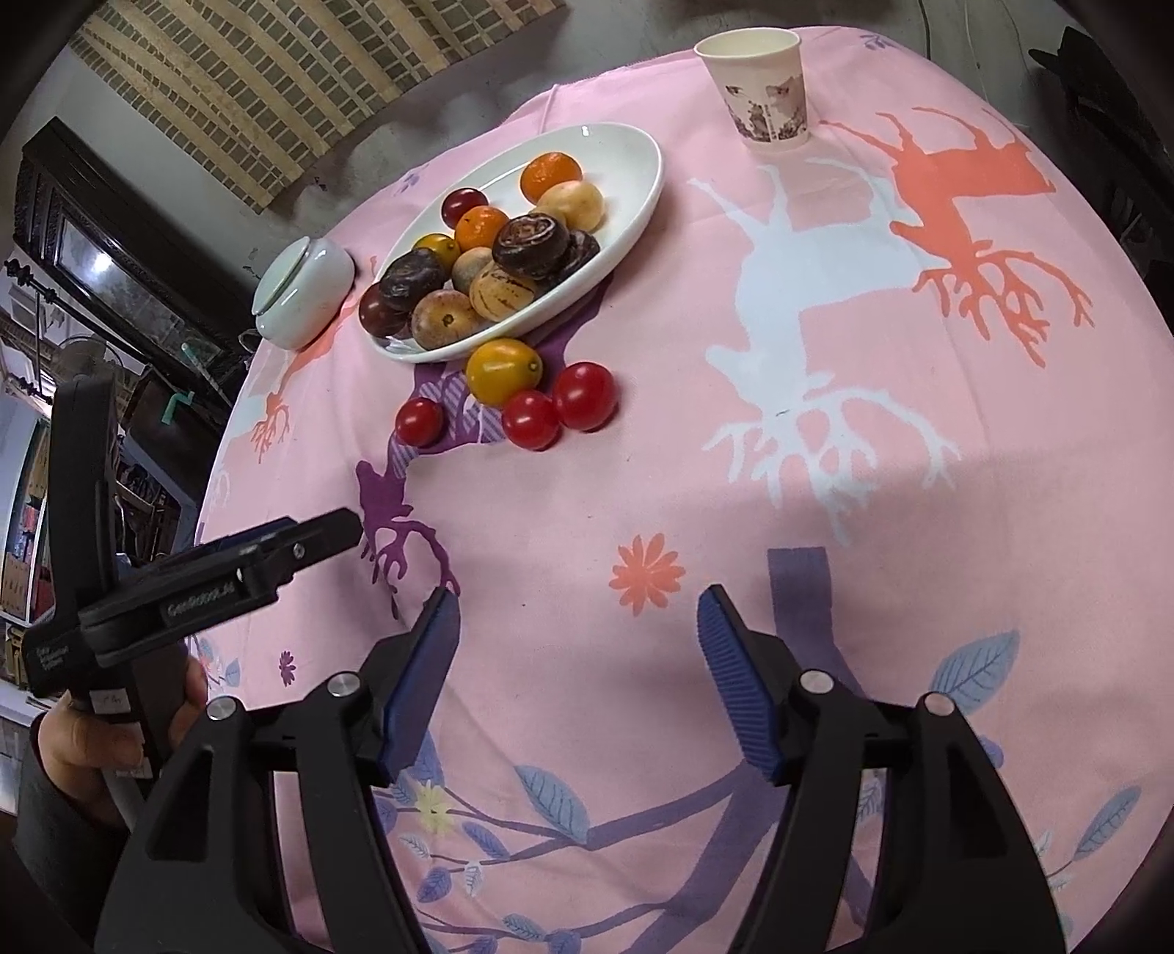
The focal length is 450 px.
quick check: the yellow tomato at (503,369) or the white plate closer to cam?
Answer: The yellow tomato.
Measure the width of the yellow tomato at (503,369) from the image. (Unit: centimeters) Roughly is fine. Spell it out.
Answer: Four centimetres.
Tell me how far it is between the white bowl at (303,289) and the yellow tomato at (503,369). (Unit: centimeters) Roughly is fine. Spell it out.
Answer: Thirty-three centimetres.
